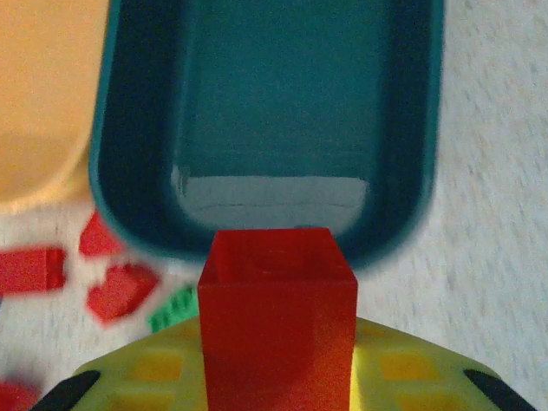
> Camera distance of the point at (277, 337)? A rough figure will do.
roughly 6 cm
> What's the distance from my viewpoint to the point at (331, 221)? A rough figure will do.
roughly 21 cm
> Range to the point at (332, 75)? A rough figure will do.
roughly 23 cm
> Which of the two, the point at (215, 255) or the point at (270, 84), is further from the camera?
the point at (270, 84)
> What's the distance to the point at (81, 93) from the camera position? A rough figure will do.
roughly 24 cm
> the depth at the point at (328, 384)? A rough figure will do.
roughly 6 cm
> In the actual world, the point at (215, 255) is how far from the point at (331, 221)? A rough figure will do.
roughly 15 cm
